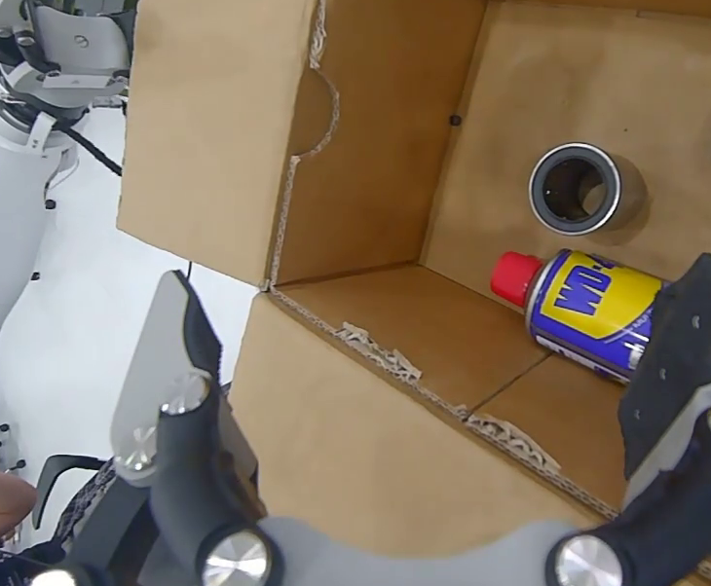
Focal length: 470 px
What's the camera depth reading for the metal sleeve at column 585, row 189?
A. 49.0 centimetres B. 26.7 centimetres
Answer: B. 26.7 centimetres
How far from the camera would you say the spray can at column 593, row 324 is?
A. 11.9 centimetres B. 17.1 centimetres C. 24.6 centimetres
Answer: C. 24.6 centimetres
Work out how far point column 695, row 228 is from the camera's viewpoint.
A. 17.2 centimetres B. 25.0 centimetres
Answer: B. 25.0 centimetres
whether point column 535, row 193 is farther from the viewer than point column 419, row 220
A. No B. Yes
Answer: A. No
What's the depth of point column 280, row 211 in this frame?
A. 17.1 centimetres B. 28.5 centimetres C. 10.2 centimetres
Answer: B. 28.5 centimetres
Point column 689, row 456 or point column 309, row 164: which one is farther away from the camera?
A. point column 689, row 456 B. point column 309, row 164
Answer: B. point column 309, row 164
Say the depth of point column 471, row 343.
A. 13.0 centimetres B. 19.0 centimetres C. 40.1 centimetres D. 27.6 centimetres
Answer: D. 27.6 centimetres
